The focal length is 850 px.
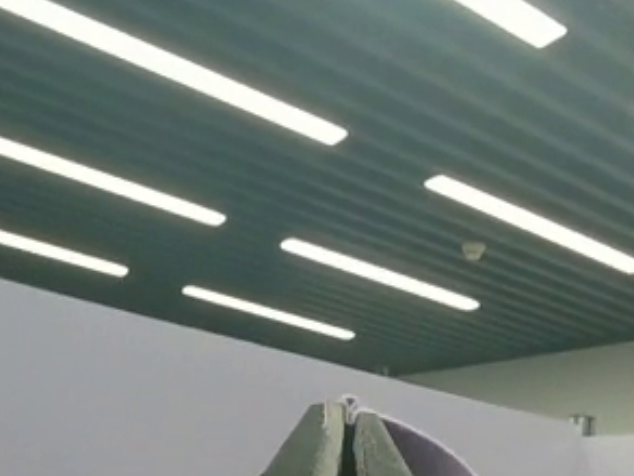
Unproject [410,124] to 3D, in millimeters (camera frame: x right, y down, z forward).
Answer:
(323, -385, 2964)

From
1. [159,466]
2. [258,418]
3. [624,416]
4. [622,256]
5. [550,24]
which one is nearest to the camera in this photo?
[159,466]

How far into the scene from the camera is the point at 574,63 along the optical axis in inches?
100.31

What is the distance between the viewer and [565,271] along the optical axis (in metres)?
3.902

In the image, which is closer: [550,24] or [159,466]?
[159,466]

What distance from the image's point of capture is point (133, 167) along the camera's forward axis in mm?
3538

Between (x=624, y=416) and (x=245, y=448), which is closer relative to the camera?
(x=245, y=448)

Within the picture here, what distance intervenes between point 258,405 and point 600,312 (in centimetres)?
365.0

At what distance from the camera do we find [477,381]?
5135 mm

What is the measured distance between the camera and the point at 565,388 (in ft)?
14.988

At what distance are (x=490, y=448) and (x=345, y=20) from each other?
5.450 feet

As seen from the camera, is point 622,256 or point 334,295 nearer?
point 622,256

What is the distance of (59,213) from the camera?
13.229 ft

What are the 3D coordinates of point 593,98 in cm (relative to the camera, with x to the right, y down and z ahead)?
(87.5, -43.6, 269.5)

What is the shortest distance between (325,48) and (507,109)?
636 mm

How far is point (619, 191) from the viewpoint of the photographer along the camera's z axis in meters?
3.197

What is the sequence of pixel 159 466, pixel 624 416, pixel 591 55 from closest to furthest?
pixel 159 466 < pixel 591 55 < pixel 624 416

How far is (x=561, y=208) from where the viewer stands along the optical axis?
11.080 feet

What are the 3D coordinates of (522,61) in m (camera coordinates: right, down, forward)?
(0.615, -0.521, 2.568)

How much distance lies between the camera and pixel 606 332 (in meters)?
4.440

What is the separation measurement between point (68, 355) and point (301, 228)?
9.726 feet

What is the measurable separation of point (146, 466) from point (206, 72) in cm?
205.6

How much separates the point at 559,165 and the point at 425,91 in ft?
2.117
